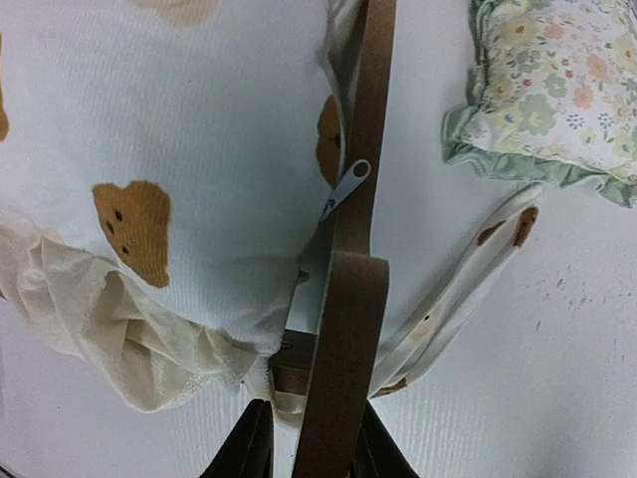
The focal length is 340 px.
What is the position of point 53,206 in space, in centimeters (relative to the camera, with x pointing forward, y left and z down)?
(9.7, 9.1, -1.2)

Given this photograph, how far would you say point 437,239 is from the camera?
0.685 feet

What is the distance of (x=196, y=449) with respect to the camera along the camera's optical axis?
8.62 inches

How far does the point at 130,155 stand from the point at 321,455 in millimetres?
88

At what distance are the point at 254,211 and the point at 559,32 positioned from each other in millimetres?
213

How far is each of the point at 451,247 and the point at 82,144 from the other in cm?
20.3

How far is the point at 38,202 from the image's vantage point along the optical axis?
9.7cm

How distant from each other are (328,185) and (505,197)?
158mm

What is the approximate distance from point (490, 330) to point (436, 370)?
0.045 meters

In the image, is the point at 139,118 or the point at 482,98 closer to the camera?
the point at 139,118

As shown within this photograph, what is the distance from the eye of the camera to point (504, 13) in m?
0.171

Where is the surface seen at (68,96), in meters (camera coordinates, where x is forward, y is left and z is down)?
(0.076, 0.071, -0.042)

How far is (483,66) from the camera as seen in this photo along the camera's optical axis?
0.199m

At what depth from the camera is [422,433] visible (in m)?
0.199

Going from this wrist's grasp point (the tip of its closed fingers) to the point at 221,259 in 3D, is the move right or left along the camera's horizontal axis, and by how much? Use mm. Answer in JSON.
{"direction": "left", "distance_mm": 24}

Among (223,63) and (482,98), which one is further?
(482,98)

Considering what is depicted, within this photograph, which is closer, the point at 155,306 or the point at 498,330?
the point at 155,306

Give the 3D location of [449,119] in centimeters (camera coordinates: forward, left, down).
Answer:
(20.2, -9.0, -7.8)

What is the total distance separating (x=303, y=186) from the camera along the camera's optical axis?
0.101m

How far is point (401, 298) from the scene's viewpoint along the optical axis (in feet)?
0.686

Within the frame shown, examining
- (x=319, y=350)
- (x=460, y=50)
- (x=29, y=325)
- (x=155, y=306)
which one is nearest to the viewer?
(x=319, y=350)

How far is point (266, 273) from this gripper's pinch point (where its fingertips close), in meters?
0.044

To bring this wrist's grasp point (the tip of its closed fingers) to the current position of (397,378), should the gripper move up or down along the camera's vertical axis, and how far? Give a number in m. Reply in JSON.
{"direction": "down", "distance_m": 0.037}

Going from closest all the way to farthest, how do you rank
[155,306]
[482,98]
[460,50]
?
1. [155,306]
2. [482,98]
3. [460,50]

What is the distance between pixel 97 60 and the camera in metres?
0.074

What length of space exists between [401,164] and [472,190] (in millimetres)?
51

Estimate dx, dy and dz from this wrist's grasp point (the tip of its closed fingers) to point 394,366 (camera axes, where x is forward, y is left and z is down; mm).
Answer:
(108, -53, 28)
